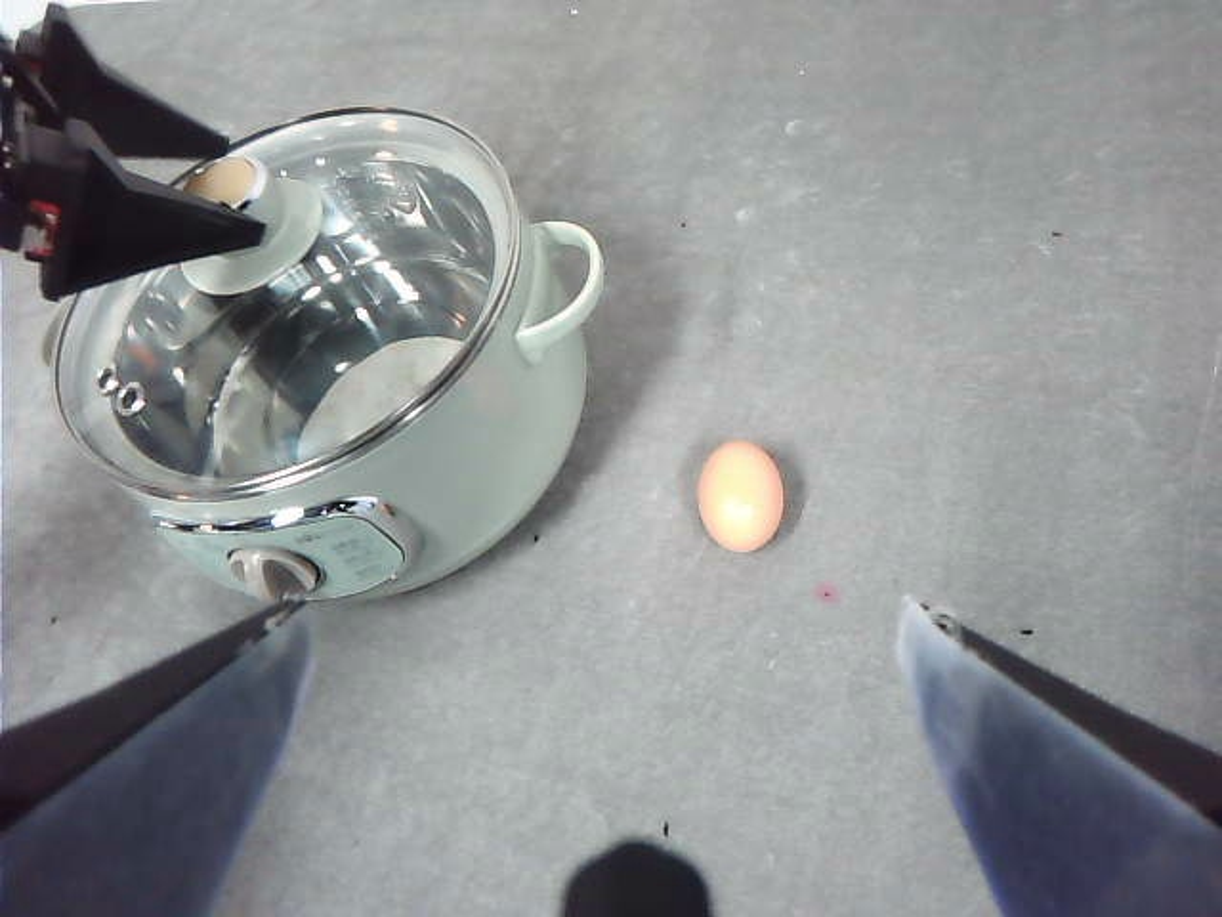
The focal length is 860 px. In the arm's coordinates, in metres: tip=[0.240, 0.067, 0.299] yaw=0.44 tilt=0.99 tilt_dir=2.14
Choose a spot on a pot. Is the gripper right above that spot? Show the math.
Pot: pixel (480, 449)
Where the gripper would land: (752, 895)
Offset right in the picture: about -0.104 m
Offset up in the picture: about 0.173 m
Picture right, in the arm's axes = (cos(yaw), sin(yaw)) = (cos(0.44), sin(0.44)) = (0.905, 0.426)
Picture up, in the arm's axes = (-sin(yaw), cos(yaw)) = (-0.426, 0.905)
Move = offset right * picture right + offset up * picture up = -0.104 * (0.905, 0.426) + 0.173 * (-0.426, 0.905) = (-0.168, 0.112) m
Goal = tip + move = (0.240, 0.067) + (-0.168, 0.112) = (0.072, 0.179) m
Length of the move = sqrt((-0.168)^2 + 0.112^2) = 0.202 m
Lined up (within 0.02 m)? 0.202 >= 0.02, so no
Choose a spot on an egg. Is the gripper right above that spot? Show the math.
Egg: pixel (743, 493)
Where the gripper would land: (752, 895)
Offset right in the picture: about 0.012 m
Offset up in the picture: about 0.167 m
Picture right, in the arm's axes = (cos(yaw), sin(yaw)) = (cos(0.44), sin(0.44)) = (0.905, 0.426)
Picture up, in the arm's axes = (-sin(yaw), cos(yaw)) = (-0.426, 0.905)
Move = offset right * picture right + offset up * picture up = 0.012 * (0.905, 0.426) + 0.167 * (-0.426, 0.905) = (-0.060, 0.156) m
Goal = tip + move = (0.240, 0.067) + (-0.060, 0.156) = (0.180, 0.223) m
Length of the move = sqrt((-0.060)^2 + 0.156^2) = 0.167 m
Lined up (within 0.02 m)? 0.167 >= 0.02, so no
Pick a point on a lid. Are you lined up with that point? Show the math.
Lid: pixel (392, 251)
Where the gripper would land: (752, 895)
Offset right in the picture: about -0.168 m
Offset up in the picture: about 0.311 m
Picture right, in the arm's axes = (cos(yaw), sin(yaw)) = (cos(0.44), sin(0.44)) = (0.905, 0.426)
Picture up, in the arm's axes = (-sin(yaw), cos(yaw)) = (-0.426, 0.905)
Move = offset right * picture right + offset up * picture up = -0.168 * (0.905, 0.426) + 0.311 * (-0.426, 0.905) = (-0.285, 0.210) m
Goal = tip + move = (0.240, 0.067) + (-0.285, 0.210) = (-0.045, 0.277) m
Length of the move = sqrt((-0.285)^2 + 0.210^2) = 0.354 m
Lined up (within 0.02 m)? 0.354 >= 0.02, so no
